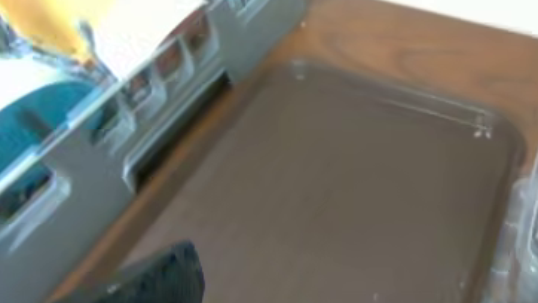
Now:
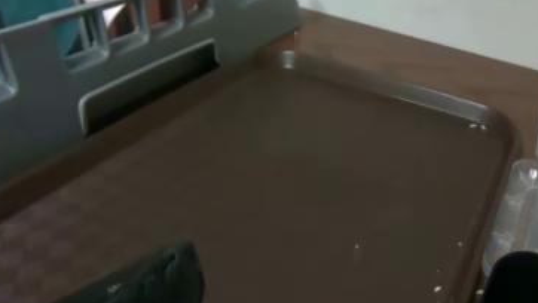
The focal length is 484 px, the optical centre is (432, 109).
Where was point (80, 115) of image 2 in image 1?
[127, 182]
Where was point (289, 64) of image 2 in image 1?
[300, 75]
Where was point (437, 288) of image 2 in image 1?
out of view
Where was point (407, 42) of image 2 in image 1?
[414, 19]
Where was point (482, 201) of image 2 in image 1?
[483, 228]
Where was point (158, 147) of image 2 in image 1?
[198, 199]
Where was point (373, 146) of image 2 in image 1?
[385, 172]
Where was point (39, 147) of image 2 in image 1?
[102, 220]
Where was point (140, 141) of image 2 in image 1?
[182, 195]
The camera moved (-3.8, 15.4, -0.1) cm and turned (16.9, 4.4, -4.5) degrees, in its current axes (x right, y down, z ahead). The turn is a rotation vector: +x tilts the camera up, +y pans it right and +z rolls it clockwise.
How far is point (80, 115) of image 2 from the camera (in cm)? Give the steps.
Match in image 1: (127, 182)
Lens distortion: small
With the camera's turn undone = (127, 182) rotated by (-16.9, -4.4, 4.5) degrees = (29, 318)
Shift in y = 318 - 115 = 203 px
Pixels from centre = 318 - 109 = 209 px
Depth = (focal length * move down - pixels from centre * move ahead) / shift = (484 * 15.4 - 209 * (-0.1)) / 203 = (7453.6 - (-20.9)) / 203 = 7474.5 / 203 = 36.8 cm
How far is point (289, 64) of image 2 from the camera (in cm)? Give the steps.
Match in image 1: (300, 75)
Lens distortion: small
With the camera's turn undone = (300, 75) rotated by (-16.9, -4.4, 4.5) degrees = (253, 208)
Shift in y = 208 - 64 = 144 px
Pixels from centre = 208 - 109 = 99 px
Depth = (focal length * move down - pixels from centre * move ahead) / shift = (484 * 15.4 - 99 * (-0.1)) / 144 = (7453.6 - (-9.9)) / 144 = 7463.5 / 144 = 51.8 cm
